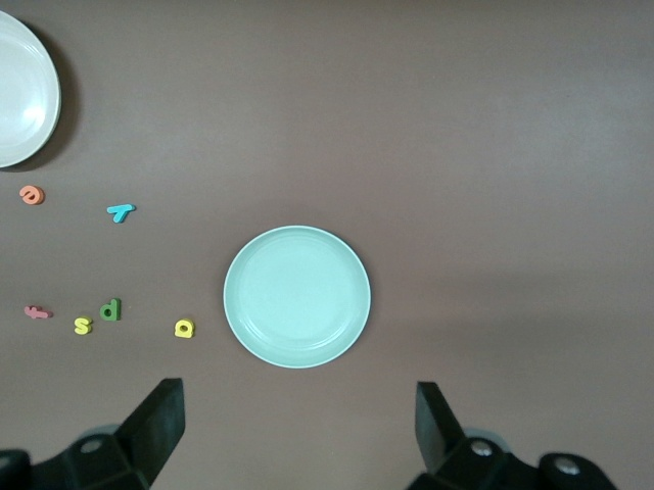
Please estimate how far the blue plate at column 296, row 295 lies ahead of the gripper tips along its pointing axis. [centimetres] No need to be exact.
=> 39
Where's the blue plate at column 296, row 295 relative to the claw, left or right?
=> left
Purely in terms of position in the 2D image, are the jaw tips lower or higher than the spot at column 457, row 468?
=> higher
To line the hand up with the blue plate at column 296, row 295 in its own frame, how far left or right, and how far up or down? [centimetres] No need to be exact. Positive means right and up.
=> -3, -5
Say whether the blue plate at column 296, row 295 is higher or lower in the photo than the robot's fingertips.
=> higher
